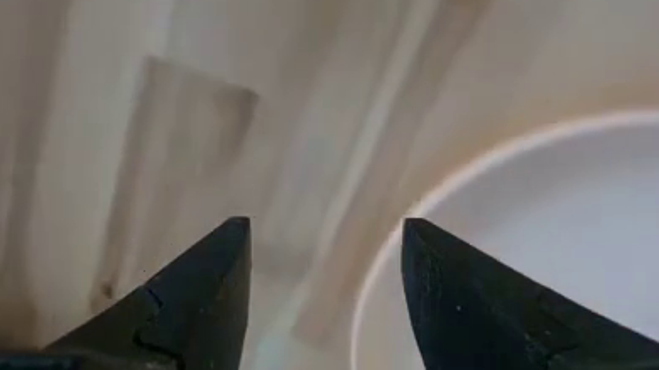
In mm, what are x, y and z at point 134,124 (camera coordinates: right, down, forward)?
(-73, -23, 198)

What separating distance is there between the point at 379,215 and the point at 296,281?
4.4 cm

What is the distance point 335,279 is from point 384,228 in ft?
0.098

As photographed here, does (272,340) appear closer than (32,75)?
No

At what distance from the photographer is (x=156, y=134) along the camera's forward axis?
0.654 feet

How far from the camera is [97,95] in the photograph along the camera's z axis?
0.194 m

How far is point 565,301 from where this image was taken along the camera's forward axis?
2.97 inches

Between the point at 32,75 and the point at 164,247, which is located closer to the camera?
the point at 32,75

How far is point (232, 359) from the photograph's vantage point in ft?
0.285

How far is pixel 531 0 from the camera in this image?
0.569ft

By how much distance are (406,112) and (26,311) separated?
0.619 ft

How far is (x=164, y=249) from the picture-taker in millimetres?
220

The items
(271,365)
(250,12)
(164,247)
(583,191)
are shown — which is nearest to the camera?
(250,12)

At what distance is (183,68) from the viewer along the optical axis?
0.617 feet

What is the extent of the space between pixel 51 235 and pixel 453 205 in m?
0.161

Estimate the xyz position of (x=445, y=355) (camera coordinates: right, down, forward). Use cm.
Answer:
(1.8, 2.6, 8.8)

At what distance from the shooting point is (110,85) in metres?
0.192

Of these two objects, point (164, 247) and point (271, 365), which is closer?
point (164, 247)

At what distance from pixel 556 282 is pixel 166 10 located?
17.4 centimetres

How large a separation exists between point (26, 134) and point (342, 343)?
15.3cm

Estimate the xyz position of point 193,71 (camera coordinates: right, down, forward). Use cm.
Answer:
(-4.8, -4.0, 18.8)

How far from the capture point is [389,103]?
0.623ft

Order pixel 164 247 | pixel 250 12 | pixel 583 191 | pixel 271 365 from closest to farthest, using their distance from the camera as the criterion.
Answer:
pixel 250 12 < pixel 583 191 < pixel 164 247 < pixel 271 365
